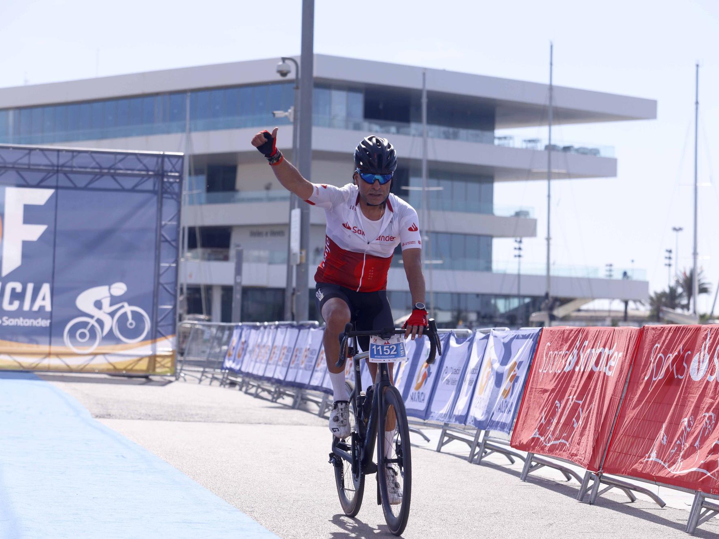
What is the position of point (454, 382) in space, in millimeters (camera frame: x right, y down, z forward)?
(1033, 1231, 10156)

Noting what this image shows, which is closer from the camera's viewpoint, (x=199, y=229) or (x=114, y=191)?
(x=114, y=191)

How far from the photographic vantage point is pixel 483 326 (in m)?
54.1

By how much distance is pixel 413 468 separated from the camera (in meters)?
8.39

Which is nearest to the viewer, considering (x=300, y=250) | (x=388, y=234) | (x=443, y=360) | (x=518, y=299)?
(x=388, y=234)

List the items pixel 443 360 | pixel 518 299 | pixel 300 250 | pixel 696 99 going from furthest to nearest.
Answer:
pixel 518 299 > pixel 696 99 > pixel 300 250 > pixel 443 360

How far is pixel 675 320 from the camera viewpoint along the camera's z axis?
5936 centimetres

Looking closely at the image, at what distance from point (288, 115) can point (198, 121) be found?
2976cm

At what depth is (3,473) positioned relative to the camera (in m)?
6.56

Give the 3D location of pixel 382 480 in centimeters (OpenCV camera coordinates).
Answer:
(12, 115, 504)

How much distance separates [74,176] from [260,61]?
31.7 m

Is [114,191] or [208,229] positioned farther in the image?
[208,229]

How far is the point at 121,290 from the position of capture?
70.6 feet

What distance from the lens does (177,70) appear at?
54.1m

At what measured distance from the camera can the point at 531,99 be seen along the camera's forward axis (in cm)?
5626

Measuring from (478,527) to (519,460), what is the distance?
4336mm

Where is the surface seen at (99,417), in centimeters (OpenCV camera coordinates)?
(-320, 183, 1143)

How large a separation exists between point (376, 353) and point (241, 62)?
4932 cm

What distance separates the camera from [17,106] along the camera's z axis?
59.4 m

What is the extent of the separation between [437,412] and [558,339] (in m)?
2.40

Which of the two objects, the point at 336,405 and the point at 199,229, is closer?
the point at 336,405

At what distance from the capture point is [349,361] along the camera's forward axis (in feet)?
35.8

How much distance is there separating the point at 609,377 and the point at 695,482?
1.44 m
